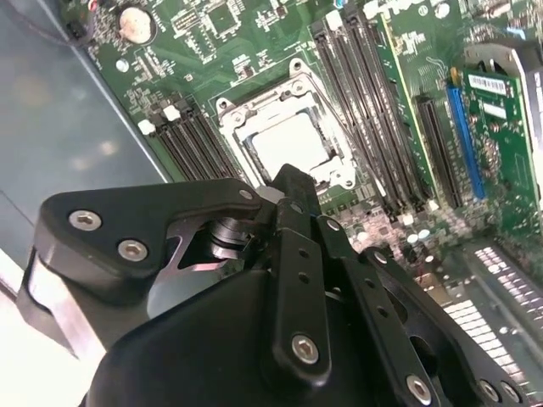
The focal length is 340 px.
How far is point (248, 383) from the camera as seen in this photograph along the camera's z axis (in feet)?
0.201

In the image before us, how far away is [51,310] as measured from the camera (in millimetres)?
79

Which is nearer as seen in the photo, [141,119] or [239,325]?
[239,325]

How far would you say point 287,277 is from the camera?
0.083m

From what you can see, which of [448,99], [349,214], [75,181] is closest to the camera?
[75,181]

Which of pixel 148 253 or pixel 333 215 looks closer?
pixel 148 253

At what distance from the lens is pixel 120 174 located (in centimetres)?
20.7

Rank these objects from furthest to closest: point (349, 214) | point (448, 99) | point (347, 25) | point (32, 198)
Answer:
point (349, 214) → point (448, 99) → point (347, 25) → point (32, 198)

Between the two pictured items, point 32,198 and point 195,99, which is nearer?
point 32,198

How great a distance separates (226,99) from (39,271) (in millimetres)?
182

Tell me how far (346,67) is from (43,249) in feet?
0.669

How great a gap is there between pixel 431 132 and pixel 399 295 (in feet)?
0.538

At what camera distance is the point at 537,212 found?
190mm

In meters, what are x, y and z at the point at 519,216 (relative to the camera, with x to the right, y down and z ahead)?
(0.159, 0.010, 0.212)

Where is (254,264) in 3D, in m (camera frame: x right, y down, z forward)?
(-0.005, 0.021, 0.108)

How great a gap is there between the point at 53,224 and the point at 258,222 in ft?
0.210

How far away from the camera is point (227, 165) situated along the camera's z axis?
0.253 metres

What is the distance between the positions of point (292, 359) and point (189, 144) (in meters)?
0.209

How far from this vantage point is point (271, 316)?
0.234 ft

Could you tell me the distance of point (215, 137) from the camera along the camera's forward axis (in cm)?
24.4

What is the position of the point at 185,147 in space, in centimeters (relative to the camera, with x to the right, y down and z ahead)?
(-6.2, -4.0, 24.7)

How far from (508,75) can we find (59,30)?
258 mm

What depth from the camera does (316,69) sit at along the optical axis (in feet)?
0.734
